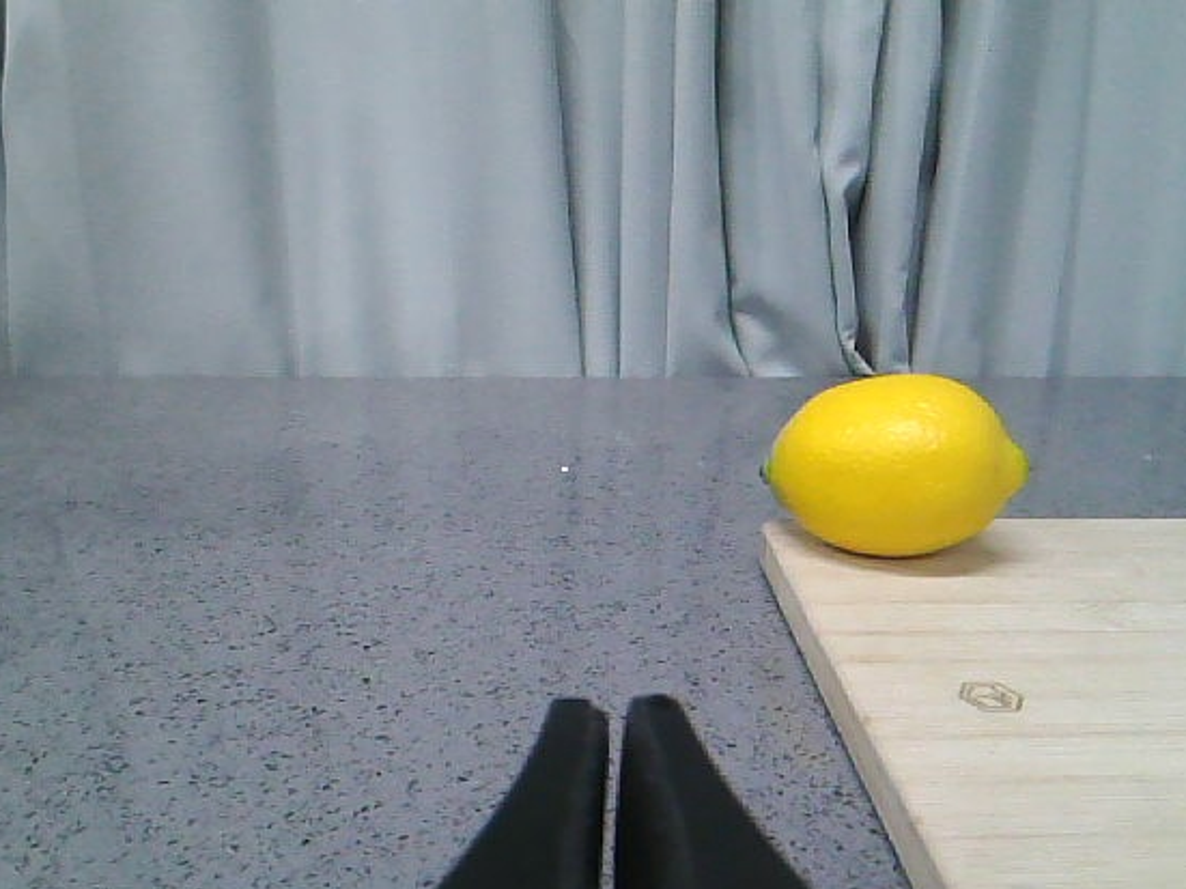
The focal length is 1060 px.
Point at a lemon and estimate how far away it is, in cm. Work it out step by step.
Location: (896, 463)
Edges: (822, 538), (971, 389)
Apparent size = sqrt((971 - 822)**2 + (538 - 389)**2) = 211 px
True size ~ 7.4 cm
Distance = focal length * true size / apparent size = 1060 * 7.4 / 211 = 37.2 cm
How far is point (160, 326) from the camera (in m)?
0.70
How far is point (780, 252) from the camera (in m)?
0.71
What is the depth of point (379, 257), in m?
0.71
